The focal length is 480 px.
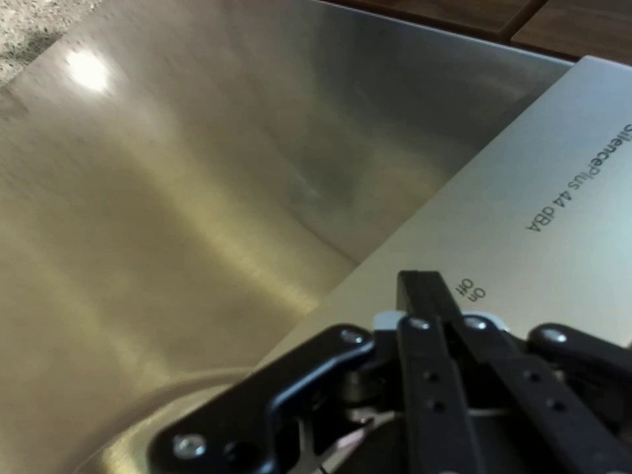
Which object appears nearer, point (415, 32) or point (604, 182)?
point (604, 182)

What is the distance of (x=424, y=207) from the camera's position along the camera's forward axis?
205 mm

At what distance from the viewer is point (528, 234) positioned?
0.18m

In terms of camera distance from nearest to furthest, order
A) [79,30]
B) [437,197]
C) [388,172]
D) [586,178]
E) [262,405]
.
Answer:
1. [262,405]
2. [586,178]
3. [437,197]
4. [388,172]
5. [79,30]

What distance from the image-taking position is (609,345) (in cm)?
11.4

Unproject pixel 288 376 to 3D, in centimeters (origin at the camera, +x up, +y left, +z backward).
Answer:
(-3.0, 0.6, -10.5)

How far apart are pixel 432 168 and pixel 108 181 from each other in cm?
26.0

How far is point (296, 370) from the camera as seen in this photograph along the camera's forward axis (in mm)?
107

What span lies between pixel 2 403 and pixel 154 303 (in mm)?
109

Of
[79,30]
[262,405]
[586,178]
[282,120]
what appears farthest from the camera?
[79,30]

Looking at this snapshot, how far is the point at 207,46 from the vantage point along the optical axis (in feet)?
1.41

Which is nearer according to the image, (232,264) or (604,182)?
(604,182)

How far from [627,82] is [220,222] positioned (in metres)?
0.21

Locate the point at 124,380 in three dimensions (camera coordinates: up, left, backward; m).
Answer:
(-0.073, 0.097, -0.249)

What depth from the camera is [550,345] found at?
11.5 cm

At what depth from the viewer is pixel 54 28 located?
0.70m

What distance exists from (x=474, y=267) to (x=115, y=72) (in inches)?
17.58

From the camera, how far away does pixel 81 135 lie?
448 millimetres

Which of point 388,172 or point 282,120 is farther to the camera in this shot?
point 282,120

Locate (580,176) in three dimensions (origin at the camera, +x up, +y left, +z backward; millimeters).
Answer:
(24, -103, -184)

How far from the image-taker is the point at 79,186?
0.39 m

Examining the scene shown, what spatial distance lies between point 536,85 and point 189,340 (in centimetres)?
20.9
